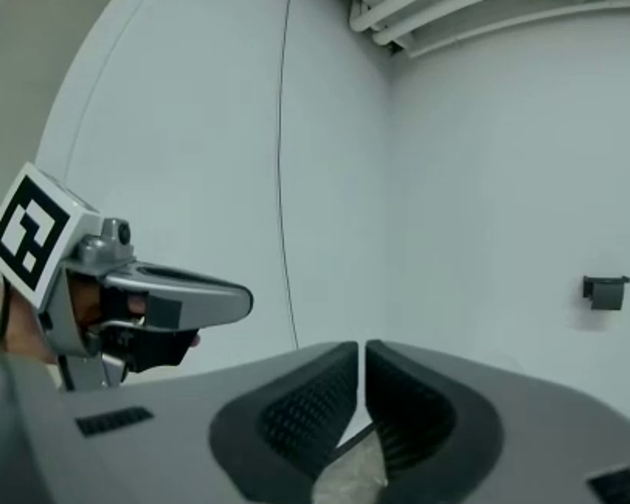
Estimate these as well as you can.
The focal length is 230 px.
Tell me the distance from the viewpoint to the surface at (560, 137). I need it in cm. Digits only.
60.3
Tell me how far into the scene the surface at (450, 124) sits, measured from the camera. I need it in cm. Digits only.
102.8
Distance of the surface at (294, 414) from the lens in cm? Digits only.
6.6
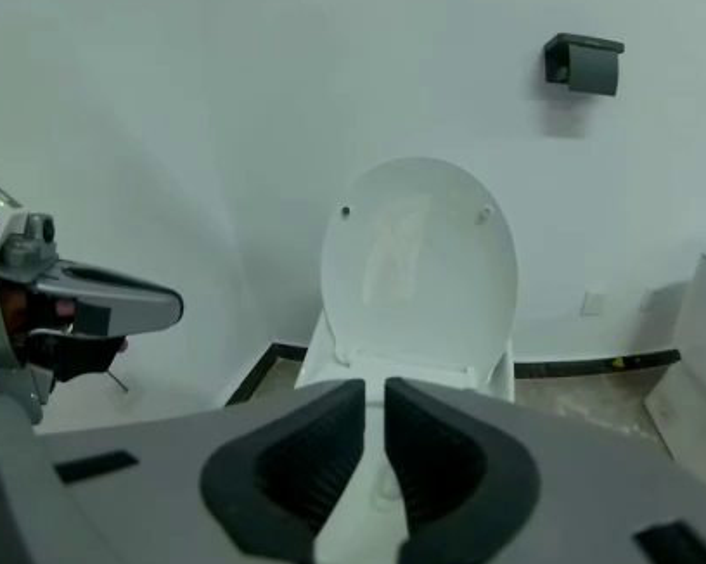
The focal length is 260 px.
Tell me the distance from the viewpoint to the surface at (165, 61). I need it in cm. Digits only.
50.8
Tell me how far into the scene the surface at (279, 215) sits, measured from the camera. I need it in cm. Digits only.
84.5
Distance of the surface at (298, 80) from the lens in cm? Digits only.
60.5
